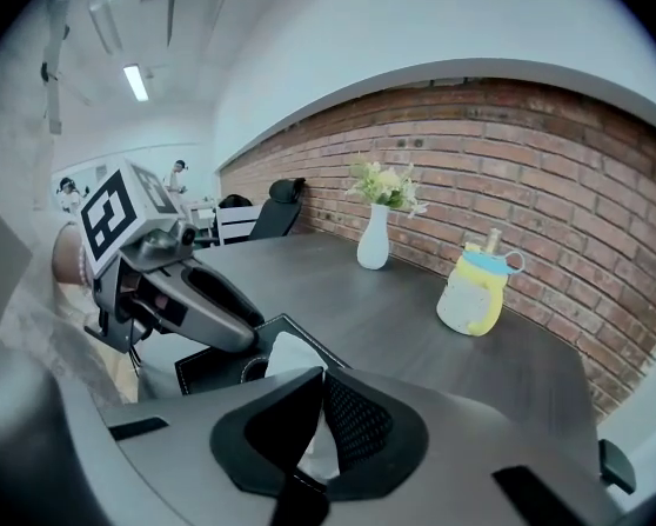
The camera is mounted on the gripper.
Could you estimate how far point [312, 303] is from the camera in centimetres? ~38.2 cm
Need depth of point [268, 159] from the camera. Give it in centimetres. ~140.5 cm
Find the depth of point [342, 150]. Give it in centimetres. ~80.2 cm
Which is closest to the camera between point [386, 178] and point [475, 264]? point [475, 264]
